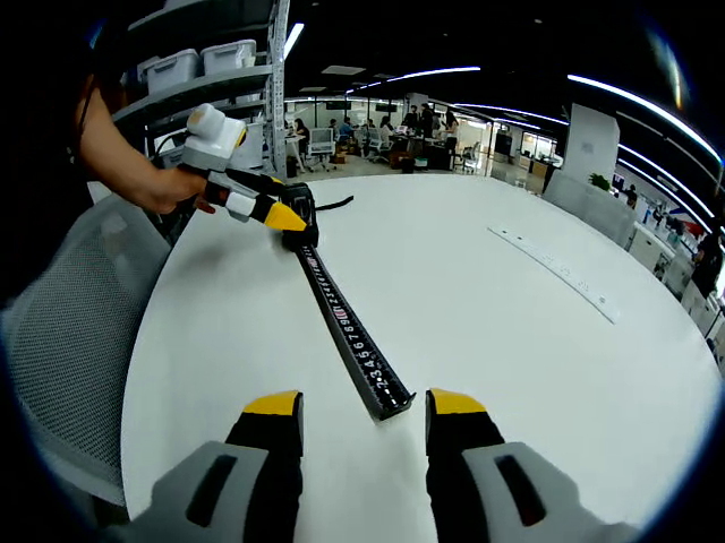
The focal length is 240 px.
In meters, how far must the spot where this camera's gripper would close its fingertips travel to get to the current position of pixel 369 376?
0.037

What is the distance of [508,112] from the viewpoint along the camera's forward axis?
4276 mm

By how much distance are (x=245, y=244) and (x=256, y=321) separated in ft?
0.586

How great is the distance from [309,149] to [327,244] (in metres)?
3.801

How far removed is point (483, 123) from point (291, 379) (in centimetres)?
702.4

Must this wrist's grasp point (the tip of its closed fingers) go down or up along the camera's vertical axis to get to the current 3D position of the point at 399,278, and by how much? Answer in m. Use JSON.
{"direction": "up", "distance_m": 0.062}

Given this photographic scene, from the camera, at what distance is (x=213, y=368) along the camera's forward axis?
165 mm

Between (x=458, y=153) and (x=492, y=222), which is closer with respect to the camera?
(x=492, y=222)

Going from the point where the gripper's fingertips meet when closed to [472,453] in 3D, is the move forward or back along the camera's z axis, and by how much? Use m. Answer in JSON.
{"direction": "back", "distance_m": 0.071}

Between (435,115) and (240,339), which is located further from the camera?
(435,115)

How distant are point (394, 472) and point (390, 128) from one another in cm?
573.1

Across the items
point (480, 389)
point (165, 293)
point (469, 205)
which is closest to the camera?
point (480, 389)

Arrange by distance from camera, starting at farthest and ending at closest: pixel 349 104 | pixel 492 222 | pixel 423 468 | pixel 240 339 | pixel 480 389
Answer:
pixel 349 104 > pixel 492 222 > pixel 240 339 > pixel 480 389 > pixel 423 468

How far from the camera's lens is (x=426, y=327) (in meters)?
0.215

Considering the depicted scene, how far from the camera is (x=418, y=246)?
1.124 feet

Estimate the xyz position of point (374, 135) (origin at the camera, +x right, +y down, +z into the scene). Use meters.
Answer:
(0.172, -3.134, 4.537)

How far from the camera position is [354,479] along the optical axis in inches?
4.28

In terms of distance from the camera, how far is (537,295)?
0.254 metres

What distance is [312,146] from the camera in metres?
3.411

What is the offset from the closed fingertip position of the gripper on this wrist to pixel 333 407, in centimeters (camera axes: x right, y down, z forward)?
(-2.7, 2.9, 2.5)

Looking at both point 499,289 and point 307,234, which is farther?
point 307,234

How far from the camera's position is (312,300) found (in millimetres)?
242

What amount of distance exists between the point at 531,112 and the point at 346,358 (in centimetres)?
694.9

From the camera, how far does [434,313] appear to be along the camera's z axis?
0.230 meters

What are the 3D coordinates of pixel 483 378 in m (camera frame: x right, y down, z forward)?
(0.096, 0.082, 0.169)

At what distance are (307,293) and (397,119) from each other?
664.2cm

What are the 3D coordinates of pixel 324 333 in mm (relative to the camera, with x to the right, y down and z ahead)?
(-37, 48, 207)
